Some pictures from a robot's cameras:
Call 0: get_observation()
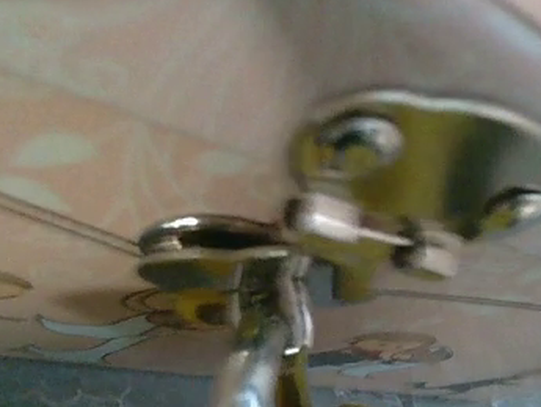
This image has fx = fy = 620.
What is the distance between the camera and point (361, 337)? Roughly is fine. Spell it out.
Nine centimetres.
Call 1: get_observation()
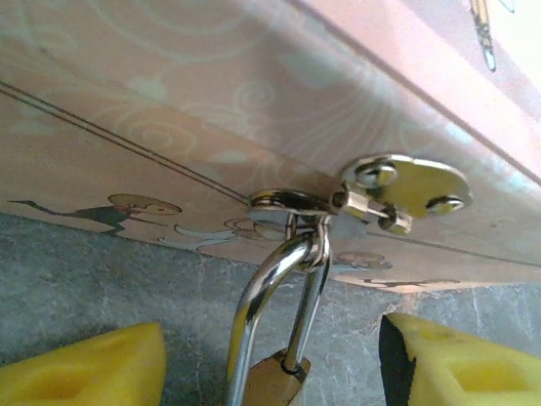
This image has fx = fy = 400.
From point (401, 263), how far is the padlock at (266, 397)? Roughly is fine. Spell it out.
Five centimetres.
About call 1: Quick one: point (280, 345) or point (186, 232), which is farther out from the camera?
Point (280, 345).
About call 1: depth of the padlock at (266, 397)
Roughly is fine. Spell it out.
Nine centimetres.
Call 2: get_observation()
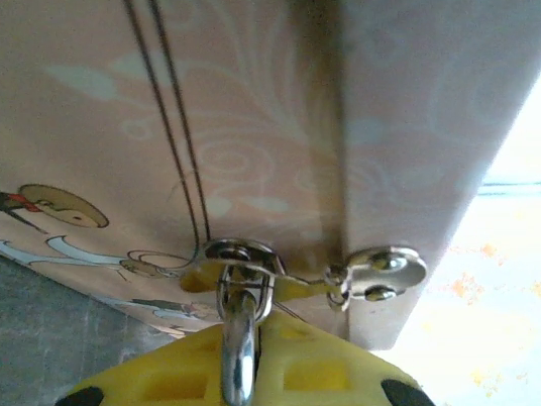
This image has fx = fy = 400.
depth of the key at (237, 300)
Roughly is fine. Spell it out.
Seven centimetres.
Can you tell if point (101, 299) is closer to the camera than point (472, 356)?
Yes.
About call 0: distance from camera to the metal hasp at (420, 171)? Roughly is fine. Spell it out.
Five centimetres.
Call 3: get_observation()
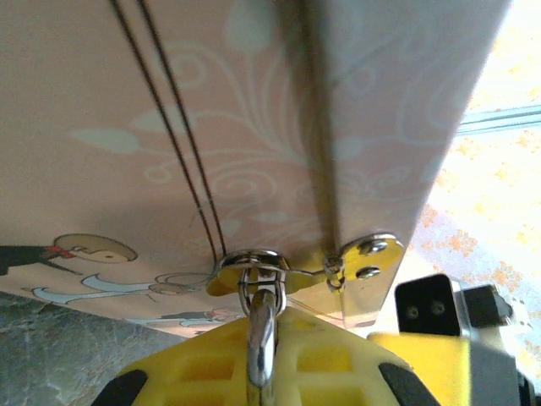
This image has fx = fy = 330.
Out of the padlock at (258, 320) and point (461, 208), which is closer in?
The padlock at (258, 320).
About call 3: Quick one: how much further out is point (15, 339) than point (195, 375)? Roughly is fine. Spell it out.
Three centimetres.
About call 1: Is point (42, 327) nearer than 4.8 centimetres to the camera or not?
No.
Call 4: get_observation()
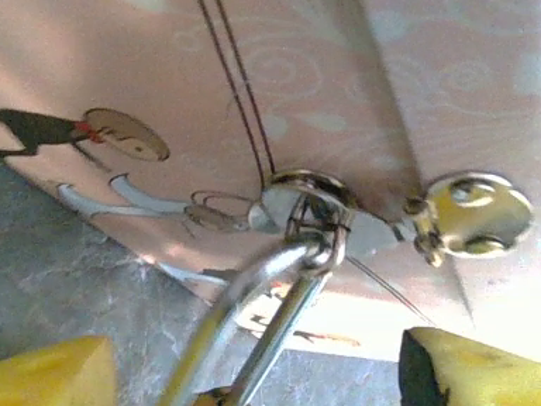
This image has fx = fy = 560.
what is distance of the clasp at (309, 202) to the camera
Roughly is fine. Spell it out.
Seven centimetres.
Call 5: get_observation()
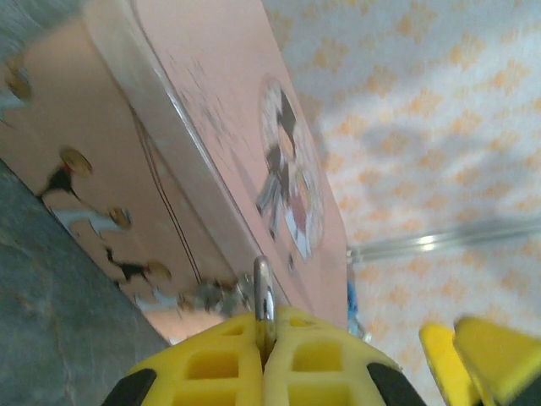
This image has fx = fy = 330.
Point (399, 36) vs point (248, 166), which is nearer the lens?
Point (248, 166).
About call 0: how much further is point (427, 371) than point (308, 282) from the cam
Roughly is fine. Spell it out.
Five centimetres.
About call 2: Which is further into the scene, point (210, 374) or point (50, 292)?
Point (50, 292).
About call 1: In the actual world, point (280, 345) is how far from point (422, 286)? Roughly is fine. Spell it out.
Six centimetres.
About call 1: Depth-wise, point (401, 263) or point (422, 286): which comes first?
Point (401, 263).
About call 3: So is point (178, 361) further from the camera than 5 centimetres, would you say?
Yes.
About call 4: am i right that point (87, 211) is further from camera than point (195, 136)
Yes.
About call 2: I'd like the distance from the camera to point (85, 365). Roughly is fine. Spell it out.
Eleven centimetres.
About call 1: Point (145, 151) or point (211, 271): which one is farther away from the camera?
Point (211, 271).
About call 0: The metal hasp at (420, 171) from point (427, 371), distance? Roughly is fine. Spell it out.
Eight centimetres.
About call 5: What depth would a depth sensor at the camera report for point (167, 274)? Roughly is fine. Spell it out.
Fifteen centimetres.
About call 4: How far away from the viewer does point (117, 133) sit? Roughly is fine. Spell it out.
Eight centimetres.
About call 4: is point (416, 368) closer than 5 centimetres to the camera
No.
